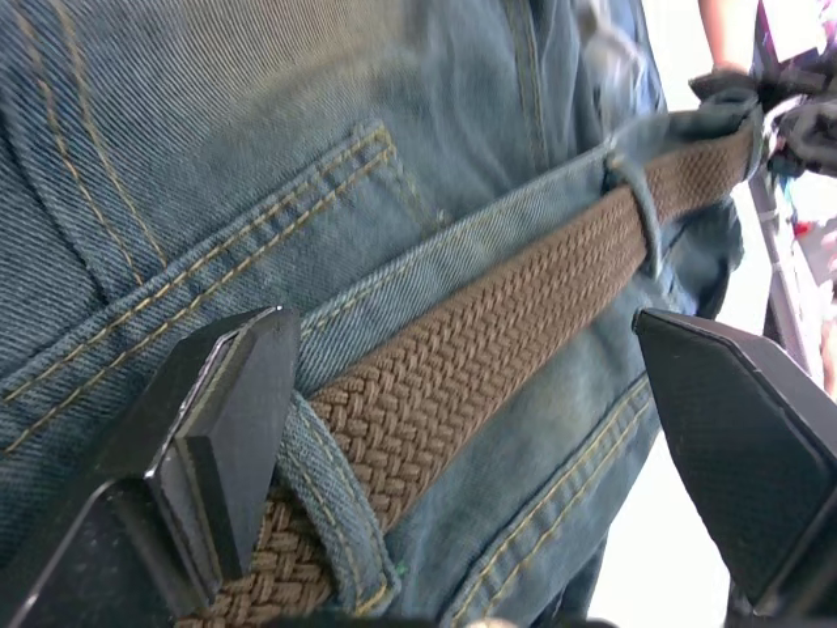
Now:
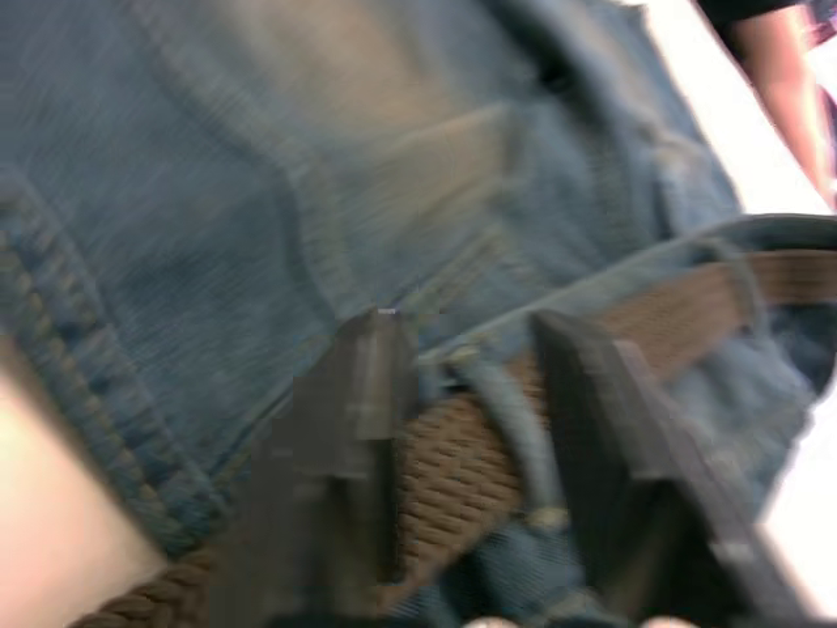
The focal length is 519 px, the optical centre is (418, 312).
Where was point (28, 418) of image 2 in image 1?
out of view
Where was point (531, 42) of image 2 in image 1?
out of view
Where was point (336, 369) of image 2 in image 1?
on the gripper
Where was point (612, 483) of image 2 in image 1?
on the gripper
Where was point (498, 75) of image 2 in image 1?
out of view
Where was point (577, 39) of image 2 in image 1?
out of view
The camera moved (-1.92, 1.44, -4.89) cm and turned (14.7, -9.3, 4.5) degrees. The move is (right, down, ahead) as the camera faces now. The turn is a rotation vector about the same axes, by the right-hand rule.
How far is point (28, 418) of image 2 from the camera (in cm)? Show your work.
In image 1: out of view, so can't triangulate
Depth by eye ≈ 9.5 cm
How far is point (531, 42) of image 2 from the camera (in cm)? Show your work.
In image 1: out of view, so can't triangulate
Depth by eye ≈ 24.5 cm
